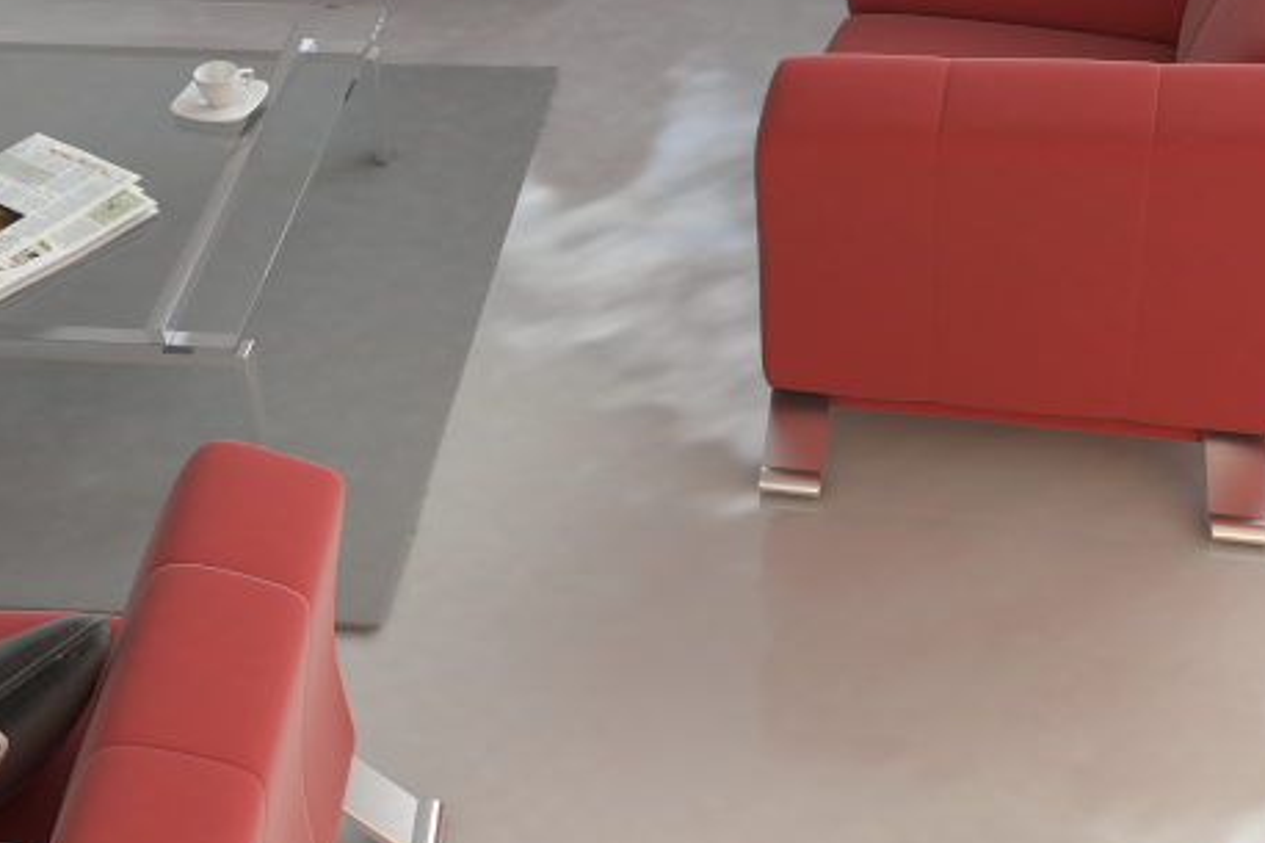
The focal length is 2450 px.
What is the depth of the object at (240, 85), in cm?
435.1
